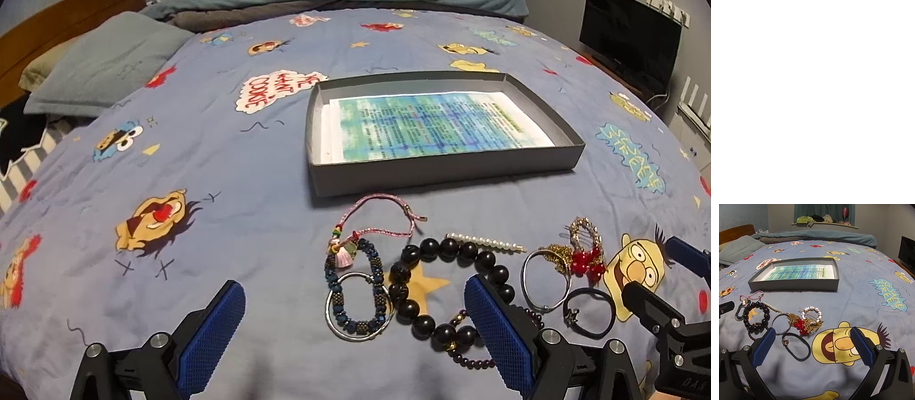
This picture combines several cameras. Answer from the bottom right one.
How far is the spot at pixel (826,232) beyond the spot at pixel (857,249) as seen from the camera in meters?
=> 0.27 m
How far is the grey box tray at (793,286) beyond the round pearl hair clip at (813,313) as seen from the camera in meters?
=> 0.05 m
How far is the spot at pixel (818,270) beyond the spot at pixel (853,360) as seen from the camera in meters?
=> 0.21 m
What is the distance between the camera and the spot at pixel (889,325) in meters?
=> 0.16 m
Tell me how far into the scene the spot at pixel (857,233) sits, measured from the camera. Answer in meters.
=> 1.66 m
